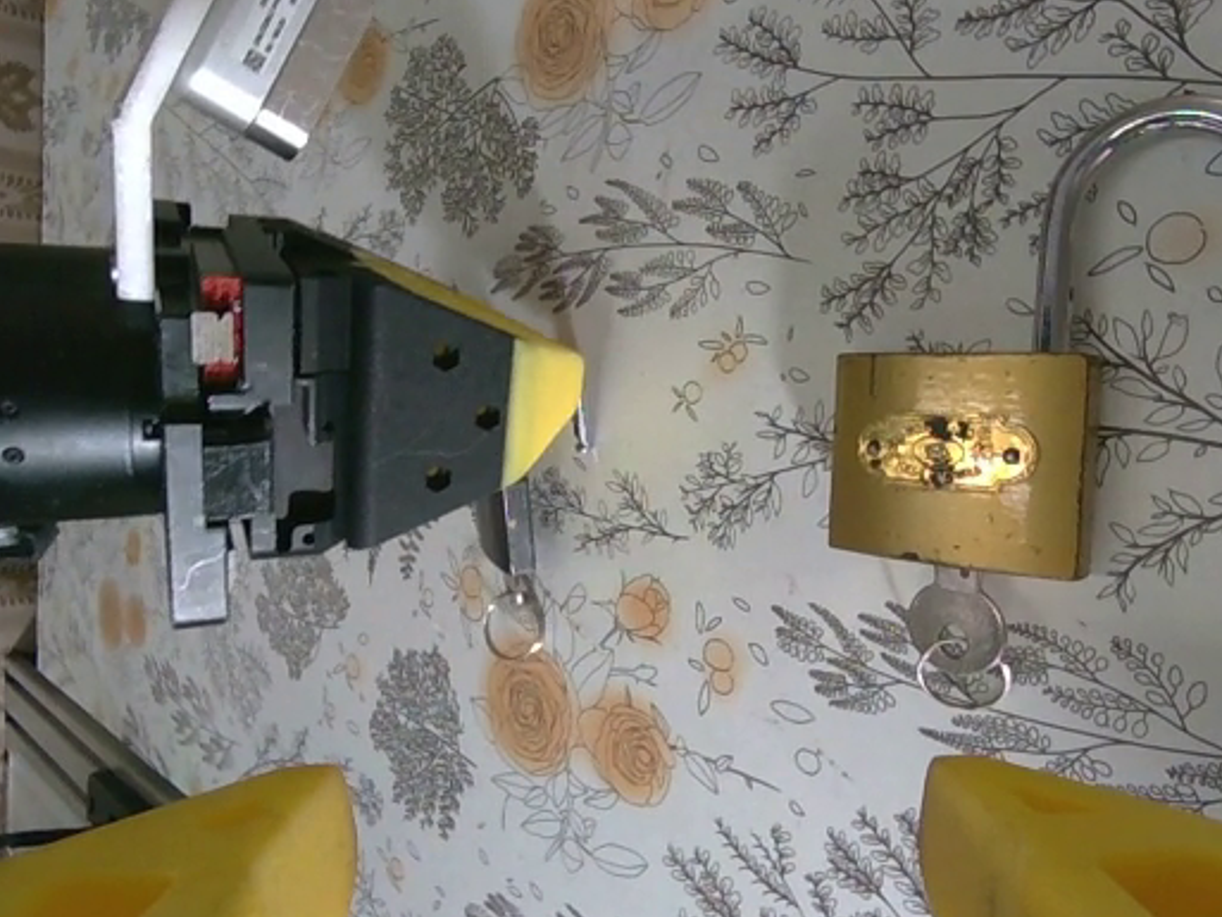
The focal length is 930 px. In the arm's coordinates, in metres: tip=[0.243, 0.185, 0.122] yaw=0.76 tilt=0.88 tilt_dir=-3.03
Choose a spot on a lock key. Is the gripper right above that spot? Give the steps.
Lock key: at (954, 639)
Spot straight below the gripper: (1046, 656)
Error right in the picture: about -0.014 m
Error up in the picture: about 0.003 m
Picture right, in the arm's axes = (cos(yaw), sin(yaw)) = (cos(0.76), sin(0.76)) = (0.725, 0.689)
Picture up, in the arm's axes = (-sin(yaw), cos(yaw)) = (-0.689, 0.725)
Move = error right * picture right + error up * picture up = -0.014 * (0.725, 0.689) + 0.003 * (-0.689, 0.725) = (-0.012, -0.007) m
Target = tip + move = (0.243, 0.185) + (-0.012, -0.007) = (0.231, 0.178) m
Length of the move = sqrt((-0.012)^2 + (-0.007)^2) = 0.014 m
Lined up (within 0.02 m)? 0.014 < 0.02, so yes
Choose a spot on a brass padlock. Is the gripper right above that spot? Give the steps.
Brass padlock: at (965, 460)
Spot straight below the gripper: (1046, 656)
Error right in the picture: about -0.006 m
Error up in the picture: about 0.037 m
Picture right, in the arm's axes = (cos(yaw), sin(yaw)) = (cos(0.76), sin(0.76)) = (0.725, 0.689)
Picture up, in the arm's axes = (-sin(yaw), cos(yaw)) = (-0.689, 0.725)
Move = error right * picture right + error up * picture up = -0.006 * (0.725, 0.689) + 0.037 * (-0.689, 0.725) = (-0.030, 0.023) m
Target = tip + move = (0.243, 0.185) + (-0.030, 0.023) = (0.213, 0.208) m
Length of the move = sqrt((-0.030)^2 + 0.023^2) = 0.038 m
Lined up (within 0.02 m)? 0.038 >= 0.02, so no
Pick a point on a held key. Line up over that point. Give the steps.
Held key: at (513, 560)
Spot straight below the gripper: (1046, 656)
Error right in the picture: about -0.139 m
Error up in the picture: about 0.015 m
Picture right, in the arm's axes = (cos(yaw), sin(yaw)) = (cos(0.76), sin(0.76)) = (0.725, 0.689)
Picture up, in the arm's axes = (-sin(yaw), cos(yaw)) = (-0.689, 0.725)
Move = error right * picture right + error up * picture up = -0.139 * (0.725, 0.689) + 0.015 * (-0.689, 0.725) = (-0.111, -0.085) m
Target = tip + move = (0.243, 0.185) + (-0.111, -0.085) = (0.132, 0.100) m
Length of the move = sqrt((-0.111)^2 + (-0.085)^2) = 0.140 m
Lined up already (within 0.02 m)? 0.140 >= 0.02, so no
